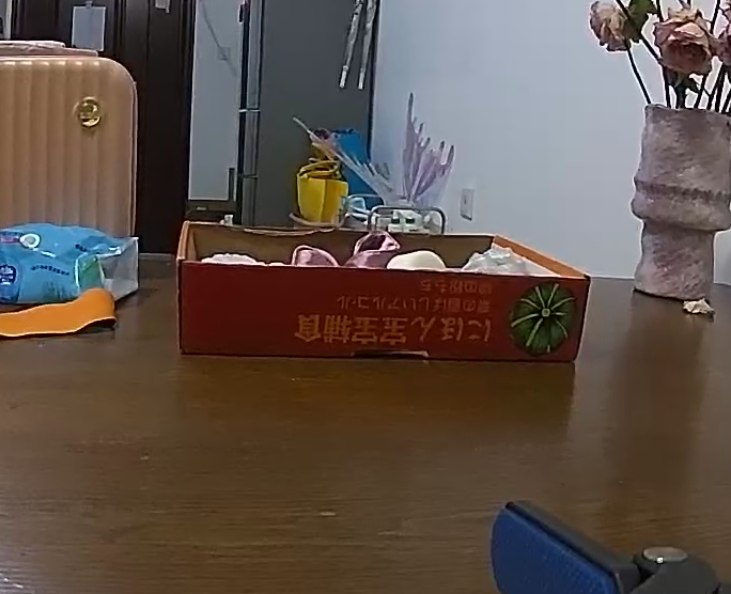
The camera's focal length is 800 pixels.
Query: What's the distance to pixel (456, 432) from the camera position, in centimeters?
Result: 48.5 cm
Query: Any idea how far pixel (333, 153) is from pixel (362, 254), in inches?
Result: 90.5 in
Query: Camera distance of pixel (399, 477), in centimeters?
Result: 41.6 cm
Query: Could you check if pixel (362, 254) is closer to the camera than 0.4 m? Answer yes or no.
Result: No
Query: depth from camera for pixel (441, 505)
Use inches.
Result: 15.1 in
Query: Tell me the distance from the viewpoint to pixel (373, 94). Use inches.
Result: 135.9 in
